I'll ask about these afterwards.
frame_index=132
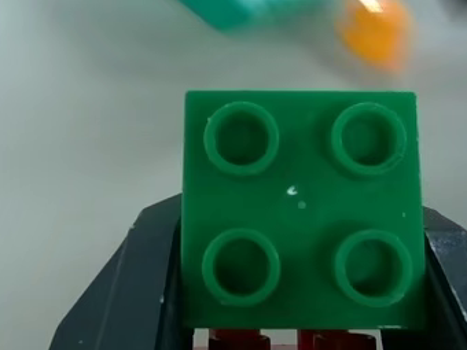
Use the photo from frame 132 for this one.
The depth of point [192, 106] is 3 in.
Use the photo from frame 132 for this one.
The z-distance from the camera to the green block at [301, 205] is 3 in.
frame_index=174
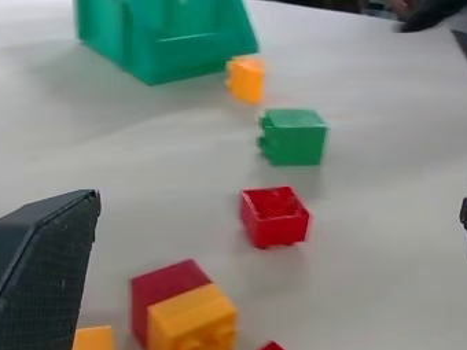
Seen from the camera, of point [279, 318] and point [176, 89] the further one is point [176, 89].
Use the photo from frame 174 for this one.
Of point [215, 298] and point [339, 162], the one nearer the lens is point [215, 298].
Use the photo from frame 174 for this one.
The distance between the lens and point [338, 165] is 14 in.
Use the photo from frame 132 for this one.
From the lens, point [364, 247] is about 3 in away.
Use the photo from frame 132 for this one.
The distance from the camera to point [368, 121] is 3 in.
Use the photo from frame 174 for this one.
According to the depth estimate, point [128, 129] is 15 in from the camera.
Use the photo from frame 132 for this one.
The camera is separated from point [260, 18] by 12 in.
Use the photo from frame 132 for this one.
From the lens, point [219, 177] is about 3 in away.
